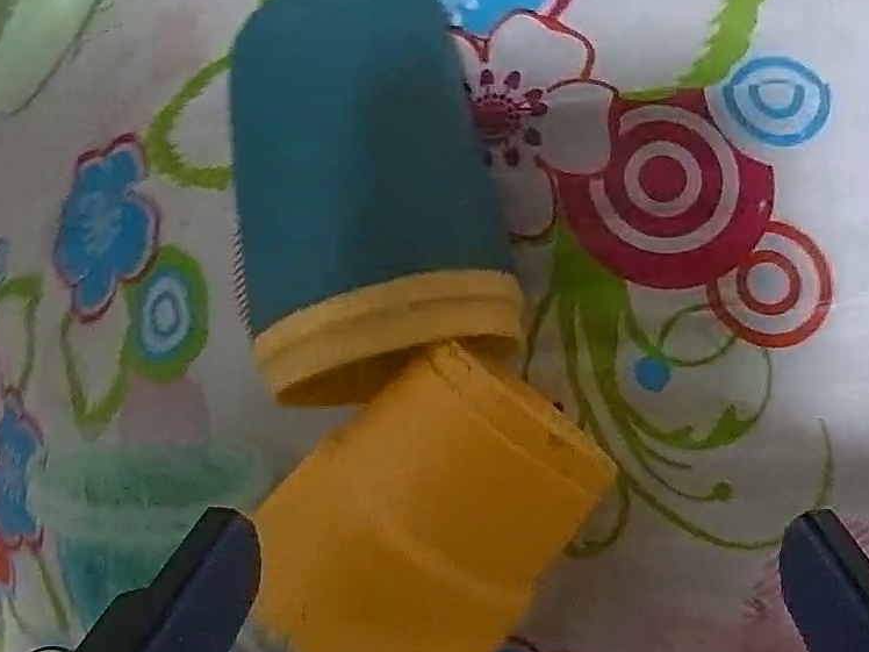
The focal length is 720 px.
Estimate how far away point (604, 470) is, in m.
0.151
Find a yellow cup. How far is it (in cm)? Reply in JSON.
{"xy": [410, 543], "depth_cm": 13.4}
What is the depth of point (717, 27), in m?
0.176
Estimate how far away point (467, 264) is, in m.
0.152
